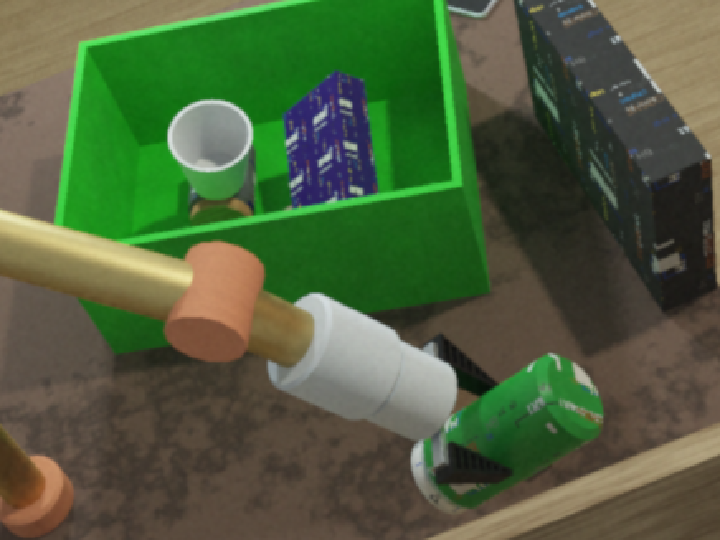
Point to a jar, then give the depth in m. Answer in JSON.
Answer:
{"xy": [516, 430], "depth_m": 1.012}

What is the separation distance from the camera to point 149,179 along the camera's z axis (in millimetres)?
1554

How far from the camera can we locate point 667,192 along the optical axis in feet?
3.794

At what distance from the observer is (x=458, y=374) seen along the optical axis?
1.056m

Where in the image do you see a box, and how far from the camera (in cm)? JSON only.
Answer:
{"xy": [618, 137], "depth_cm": 117.7}

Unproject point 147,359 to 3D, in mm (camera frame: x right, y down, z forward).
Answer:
(-221, 93, 1403)

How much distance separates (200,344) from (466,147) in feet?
1.753

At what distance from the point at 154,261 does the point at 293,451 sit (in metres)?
0.439

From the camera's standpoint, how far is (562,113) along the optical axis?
1344mm

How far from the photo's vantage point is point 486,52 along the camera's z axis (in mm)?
1555

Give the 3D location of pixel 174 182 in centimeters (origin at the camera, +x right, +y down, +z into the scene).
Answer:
(-21.4, -10.1, 154.2)

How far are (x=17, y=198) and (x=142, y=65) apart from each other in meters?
0.242

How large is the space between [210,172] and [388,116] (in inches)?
10.67

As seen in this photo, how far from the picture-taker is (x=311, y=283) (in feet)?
4.361

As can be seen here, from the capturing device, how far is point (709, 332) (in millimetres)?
1268

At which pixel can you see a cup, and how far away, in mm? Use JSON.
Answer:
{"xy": [212, 146], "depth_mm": 1427}

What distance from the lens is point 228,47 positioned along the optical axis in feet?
4.817
